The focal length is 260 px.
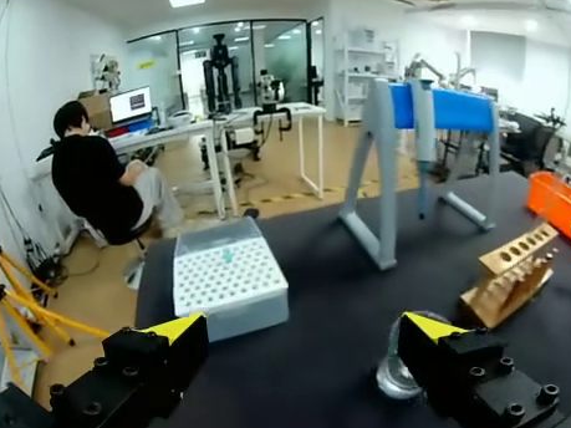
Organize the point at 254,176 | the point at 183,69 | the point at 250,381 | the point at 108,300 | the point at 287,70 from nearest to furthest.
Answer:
the point at 250,381
the point at 108,300
the point at 254,176
the point at 183,69
the point at 287,70

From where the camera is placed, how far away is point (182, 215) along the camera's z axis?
1.829 m

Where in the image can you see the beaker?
(399,371)

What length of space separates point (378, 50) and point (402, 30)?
2.644ft

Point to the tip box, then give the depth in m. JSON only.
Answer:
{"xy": [229, 284], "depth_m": 0.289}

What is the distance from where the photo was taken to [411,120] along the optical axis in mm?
331

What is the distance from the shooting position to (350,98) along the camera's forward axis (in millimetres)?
4281

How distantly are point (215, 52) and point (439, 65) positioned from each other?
4.735 meters

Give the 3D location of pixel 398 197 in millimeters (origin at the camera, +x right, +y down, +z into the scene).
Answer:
(262, -40, 575)

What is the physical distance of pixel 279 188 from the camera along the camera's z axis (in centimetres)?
241.1

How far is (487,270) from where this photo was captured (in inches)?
9.83

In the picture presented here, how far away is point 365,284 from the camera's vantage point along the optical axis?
0.362 m

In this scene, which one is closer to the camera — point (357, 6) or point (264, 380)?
point (264, 380)

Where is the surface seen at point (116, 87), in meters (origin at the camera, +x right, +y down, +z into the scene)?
(-2.995, -2.212, 3.550)

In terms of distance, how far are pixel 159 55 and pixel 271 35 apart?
2421 mm

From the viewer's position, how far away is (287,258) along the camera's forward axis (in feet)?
1.387

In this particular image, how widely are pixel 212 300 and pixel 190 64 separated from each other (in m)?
5.784

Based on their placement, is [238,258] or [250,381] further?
[238,258]

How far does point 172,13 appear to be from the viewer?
3656mm
